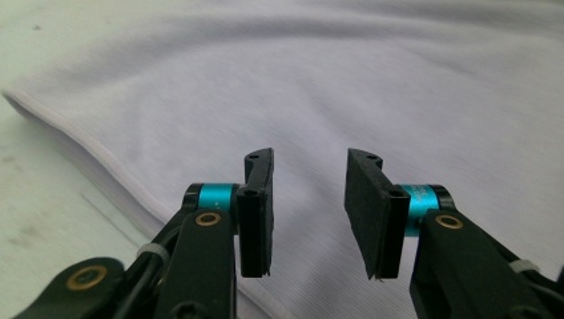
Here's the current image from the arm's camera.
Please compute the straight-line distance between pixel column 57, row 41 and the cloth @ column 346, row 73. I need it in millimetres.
231 mm
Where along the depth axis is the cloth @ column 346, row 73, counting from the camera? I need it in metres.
0.207 m
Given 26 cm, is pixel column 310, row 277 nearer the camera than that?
Yes
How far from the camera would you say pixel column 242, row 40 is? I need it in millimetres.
231 mm
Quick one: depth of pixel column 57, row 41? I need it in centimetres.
23.1 cm
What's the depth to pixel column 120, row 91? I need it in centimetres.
19.8 cm
